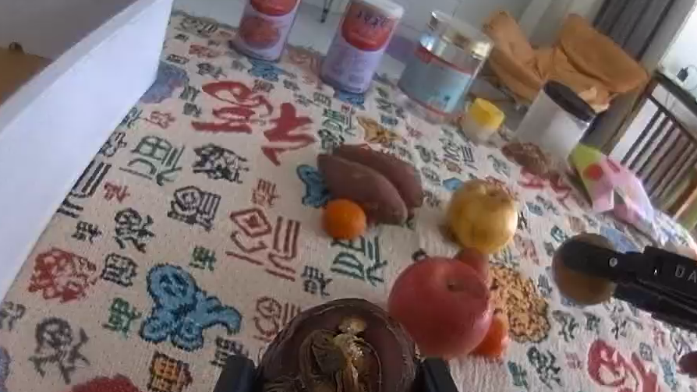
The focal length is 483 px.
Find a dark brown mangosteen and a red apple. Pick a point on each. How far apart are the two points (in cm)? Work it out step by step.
Dark brown mangosteen: at (336, 386), depth ≈ 10.7 cm
Red apple: at (437, 308), depth ≈ 27.6 cm
Difference in the image plane ≈ 6.1 cm
Depth difference = 27.6 − 10.7 = 16.9 cm
Straight-line distance = √(difference in the image plane² + depth difference²) = √(6.1² + 16.9²) = 18.0 cm
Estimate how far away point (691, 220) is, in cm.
172.0
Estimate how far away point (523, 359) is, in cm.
34.3
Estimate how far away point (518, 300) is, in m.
0.395
